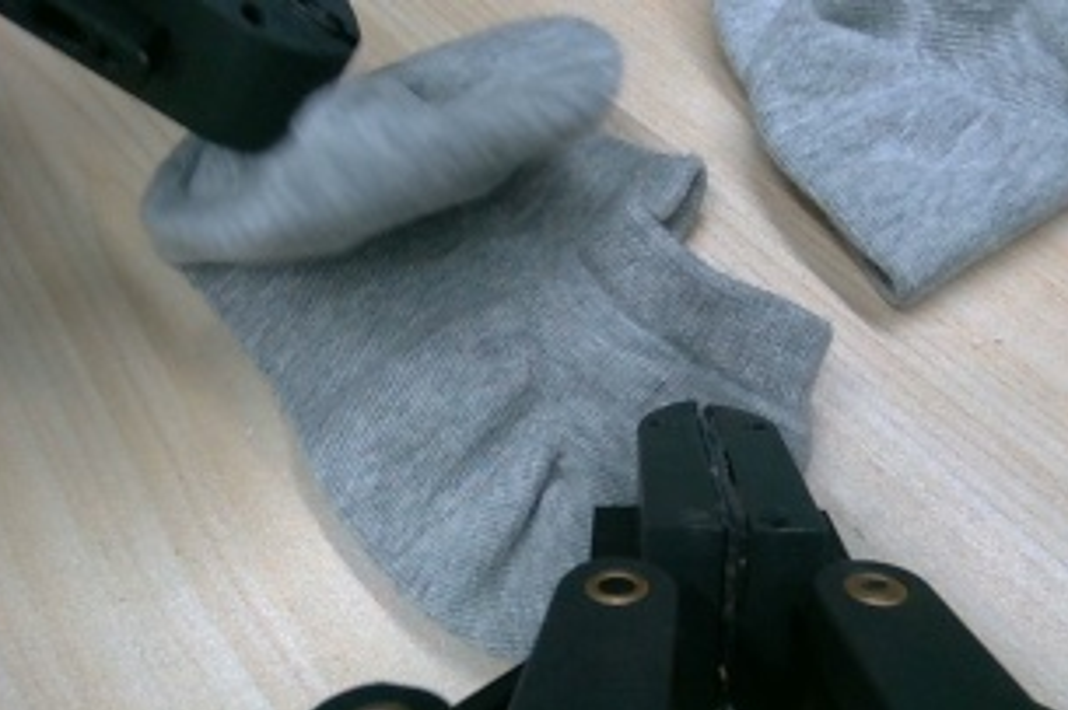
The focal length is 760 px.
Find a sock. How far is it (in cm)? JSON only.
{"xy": [470, 348], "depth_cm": 10.9}
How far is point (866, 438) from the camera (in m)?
0.119
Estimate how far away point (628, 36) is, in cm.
16.0
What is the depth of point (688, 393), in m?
0.104
